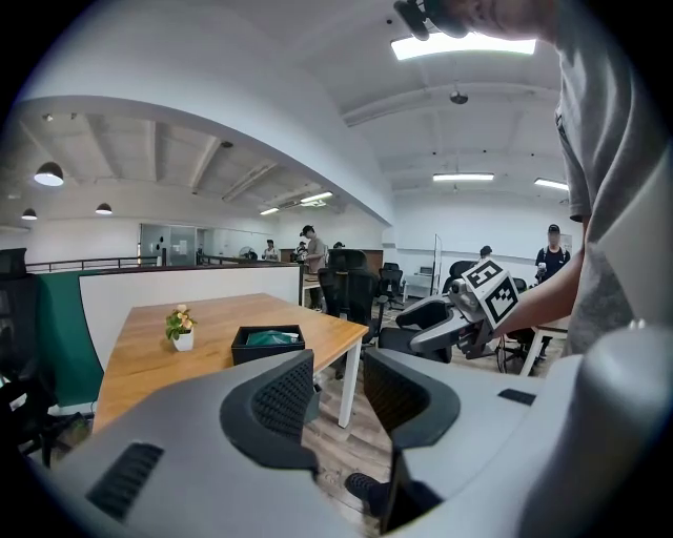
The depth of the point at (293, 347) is 0.415 m.
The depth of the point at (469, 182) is 2.932 m.
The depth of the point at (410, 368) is 0.063 m.
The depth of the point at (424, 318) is 0.268 m.
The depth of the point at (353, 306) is 1.301 m.
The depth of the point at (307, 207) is 5.551 m.
